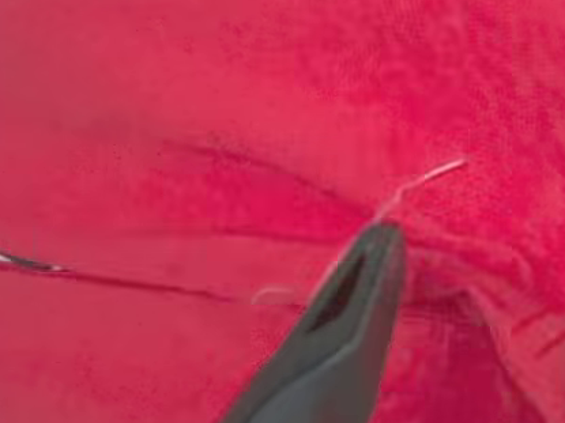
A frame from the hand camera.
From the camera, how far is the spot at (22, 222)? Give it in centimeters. 20.2 cm
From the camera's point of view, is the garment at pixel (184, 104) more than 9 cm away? Yes
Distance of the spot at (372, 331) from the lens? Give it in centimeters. 9.0 cm
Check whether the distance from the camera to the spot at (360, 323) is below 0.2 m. Yes
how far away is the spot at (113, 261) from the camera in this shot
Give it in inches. 7.3 in
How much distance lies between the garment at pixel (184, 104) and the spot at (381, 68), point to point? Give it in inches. 2.0 in
